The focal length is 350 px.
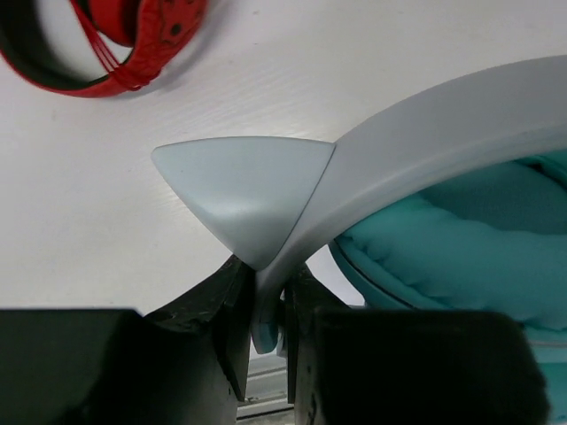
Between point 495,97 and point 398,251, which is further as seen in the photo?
point 398,251

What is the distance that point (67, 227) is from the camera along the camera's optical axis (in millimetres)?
335

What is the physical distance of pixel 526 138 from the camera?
7.2cm

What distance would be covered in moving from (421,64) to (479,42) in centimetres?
4.1

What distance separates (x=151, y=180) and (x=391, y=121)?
0.864ft

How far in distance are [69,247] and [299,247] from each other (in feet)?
1.053

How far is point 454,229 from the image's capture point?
104 mm

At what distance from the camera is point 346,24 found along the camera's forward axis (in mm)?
260

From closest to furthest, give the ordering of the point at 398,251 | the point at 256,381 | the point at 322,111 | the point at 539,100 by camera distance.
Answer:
1. the point at 539,100
2. the point at 398,251
3. the point at 322,111
4. the point at 256,381

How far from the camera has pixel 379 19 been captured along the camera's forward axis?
25.5 centimetres

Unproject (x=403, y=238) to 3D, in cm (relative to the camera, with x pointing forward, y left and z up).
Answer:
(10.4, -3.6, -0.7)

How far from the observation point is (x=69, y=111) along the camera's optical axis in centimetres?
31.3

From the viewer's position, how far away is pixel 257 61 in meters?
0.276

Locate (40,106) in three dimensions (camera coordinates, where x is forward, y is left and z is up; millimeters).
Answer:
(318, 225, 101)

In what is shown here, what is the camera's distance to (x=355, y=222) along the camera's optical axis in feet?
0.306

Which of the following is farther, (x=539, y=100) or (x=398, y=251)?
(x=398, y=251)

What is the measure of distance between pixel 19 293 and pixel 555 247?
0.446 m

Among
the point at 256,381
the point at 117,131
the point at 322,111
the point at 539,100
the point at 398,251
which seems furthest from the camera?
the point at 256,381

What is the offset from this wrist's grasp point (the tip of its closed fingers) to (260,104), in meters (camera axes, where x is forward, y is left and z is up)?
(0.132, 0.012, 0.106)

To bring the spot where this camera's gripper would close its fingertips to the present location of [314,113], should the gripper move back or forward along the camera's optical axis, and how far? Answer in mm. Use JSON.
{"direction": "forward", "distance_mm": 126}

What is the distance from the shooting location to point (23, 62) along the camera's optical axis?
10.78 inches

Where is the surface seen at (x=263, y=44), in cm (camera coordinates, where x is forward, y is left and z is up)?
(27.3, 1.6, 13.5)

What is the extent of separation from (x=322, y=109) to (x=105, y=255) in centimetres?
24.3

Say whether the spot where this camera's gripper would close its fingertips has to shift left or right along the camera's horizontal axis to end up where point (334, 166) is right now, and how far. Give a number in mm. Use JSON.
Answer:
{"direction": "right", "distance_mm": 21}

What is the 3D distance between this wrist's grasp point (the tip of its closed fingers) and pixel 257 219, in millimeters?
47

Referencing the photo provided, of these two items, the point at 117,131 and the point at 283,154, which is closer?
the point at 283,154

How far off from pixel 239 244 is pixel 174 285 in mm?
239
